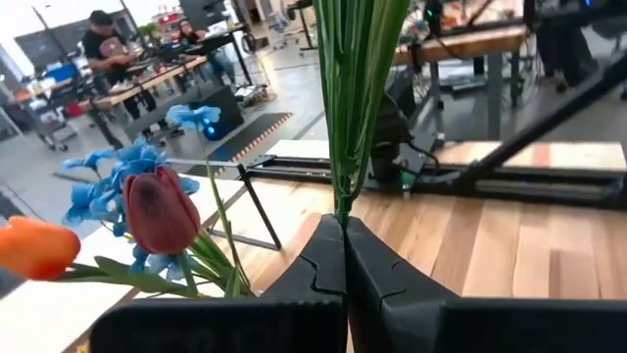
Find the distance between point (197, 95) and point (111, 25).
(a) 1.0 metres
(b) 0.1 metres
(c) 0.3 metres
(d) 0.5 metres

a

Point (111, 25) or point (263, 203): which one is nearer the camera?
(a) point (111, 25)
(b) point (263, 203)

b

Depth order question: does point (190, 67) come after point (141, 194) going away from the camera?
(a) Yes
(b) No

a

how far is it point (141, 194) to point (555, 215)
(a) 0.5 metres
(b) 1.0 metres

a

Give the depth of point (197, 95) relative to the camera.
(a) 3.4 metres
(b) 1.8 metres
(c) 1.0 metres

a

